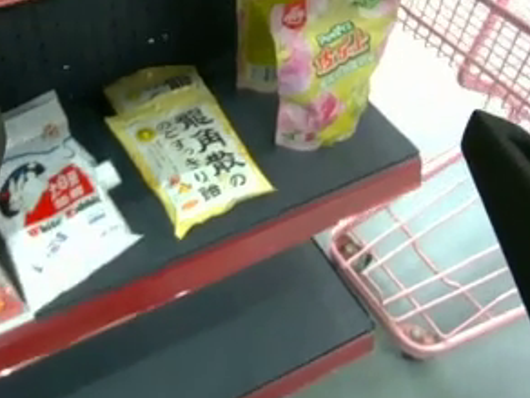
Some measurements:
Question: To set a cup down as far from the red shelf lip as possible, which side of the image should it go on, right or left?
Answer: Right.

Question: A person stands in front of the camera, facing it. Which of their hands, left or right, is nearer to the red shelf lip?
Answer: Right.

